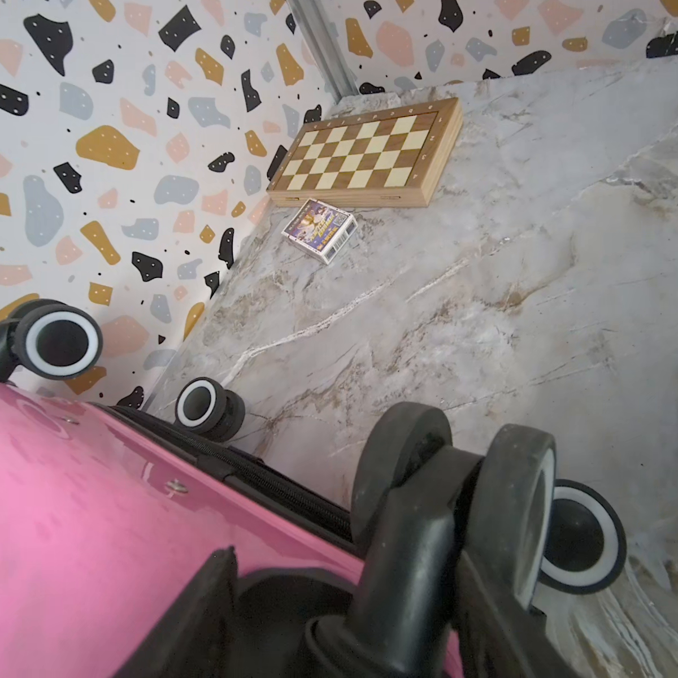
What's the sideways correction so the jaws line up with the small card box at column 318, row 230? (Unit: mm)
Around 33 millimetres to the left.
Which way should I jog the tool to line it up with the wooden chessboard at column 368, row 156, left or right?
Should be right.
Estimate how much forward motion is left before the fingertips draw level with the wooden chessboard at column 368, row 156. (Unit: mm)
441 millimetres or so.
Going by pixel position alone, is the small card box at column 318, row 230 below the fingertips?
No.
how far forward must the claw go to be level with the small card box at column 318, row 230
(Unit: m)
About 0.41 metres, forward only.
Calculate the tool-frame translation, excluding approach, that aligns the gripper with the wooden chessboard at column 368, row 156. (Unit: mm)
The gripper should go 26 millimetres to the right and 76 millimetres up.
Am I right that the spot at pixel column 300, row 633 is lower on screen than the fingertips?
Yes.
